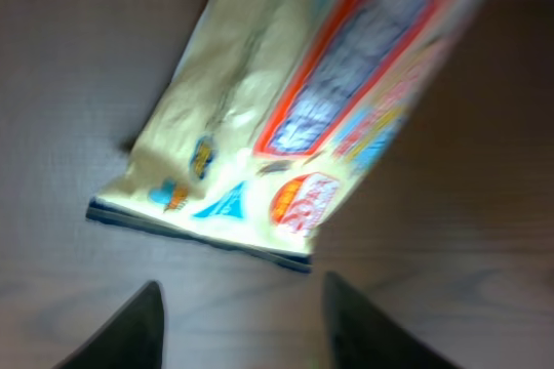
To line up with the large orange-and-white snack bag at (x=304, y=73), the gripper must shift right.
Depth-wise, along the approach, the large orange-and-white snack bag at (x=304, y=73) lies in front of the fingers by 5.6 centimeters.
